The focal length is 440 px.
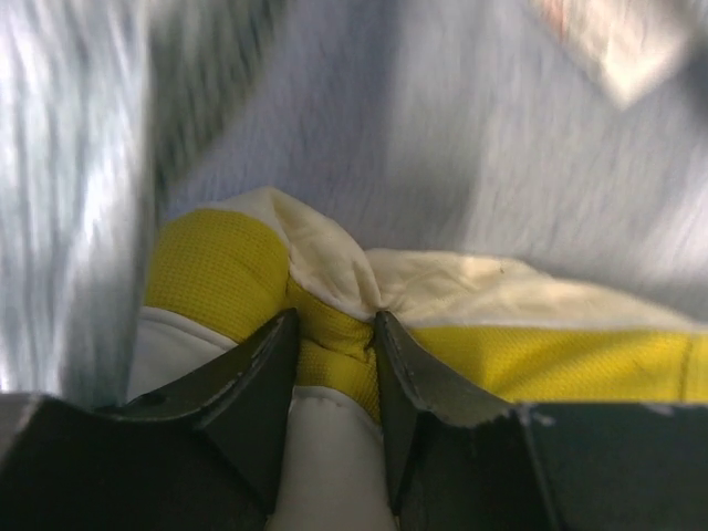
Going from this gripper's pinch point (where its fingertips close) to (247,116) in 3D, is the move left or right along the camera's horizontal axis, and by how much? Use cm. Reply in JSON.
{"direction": "left", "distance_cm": 3.5}

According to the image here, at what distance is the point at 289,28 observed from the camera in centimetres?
15.0

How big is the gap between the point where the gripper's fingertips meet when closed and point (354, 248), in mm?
27

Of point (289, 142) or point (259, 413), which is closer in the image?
point (259, 413)

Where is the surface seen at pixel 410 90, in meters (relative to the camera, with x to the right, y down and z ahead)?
(0.019, -0.059, 0.142)

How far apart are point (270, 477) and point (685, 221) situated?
0.452 feet

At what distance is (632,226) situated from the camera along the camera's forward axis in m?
0.134

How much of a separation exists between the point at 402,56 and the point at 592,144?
6.5 centimetres

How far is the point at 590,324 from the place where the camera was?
0.493ft

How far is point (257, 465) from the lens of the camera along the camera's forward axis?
0.093 metres

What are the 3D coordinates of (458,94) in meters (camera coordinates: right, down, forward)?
(0.034, -0.056, 0.137)

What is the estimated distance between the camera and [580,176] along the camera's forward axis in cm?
13.4

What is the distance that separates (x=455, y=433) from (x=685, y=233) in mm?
130

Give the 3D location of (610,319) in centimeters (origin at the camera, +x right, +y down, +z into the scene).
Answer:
(9.0, 1.7, 15.0)

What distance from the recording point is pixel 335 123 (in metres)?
0.156

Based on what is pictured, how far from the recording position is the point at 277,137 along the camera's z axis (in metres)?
0.165

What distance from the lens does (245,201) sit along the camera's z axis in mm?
158

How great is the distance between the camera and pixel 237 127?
169mm

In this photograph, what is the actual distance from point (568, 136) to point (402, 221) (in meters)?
0.059

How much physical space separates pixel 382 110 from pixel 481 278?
6.8 centimetres

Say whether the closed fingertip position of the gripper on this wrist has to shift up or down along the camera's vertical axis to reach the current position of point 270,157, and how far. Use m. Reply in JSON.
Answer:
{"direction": "up", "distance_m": 0.061}

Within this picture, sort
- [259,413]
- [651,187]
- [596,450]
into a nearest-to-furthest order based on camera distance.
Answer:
[596,450], [259,413], [651,187]

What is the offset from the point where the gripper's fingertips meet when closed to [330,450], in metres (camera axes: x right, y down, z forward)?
(-0.001, 0.036, -0.022)

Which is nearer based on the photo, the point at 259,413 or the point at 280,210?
the point at 259,413

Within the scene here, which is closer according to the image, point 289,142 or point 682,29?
point 682,29

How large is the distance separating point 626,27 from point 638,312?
0.090 m

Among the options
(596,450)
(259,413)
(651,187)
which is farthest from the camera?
(651,187)
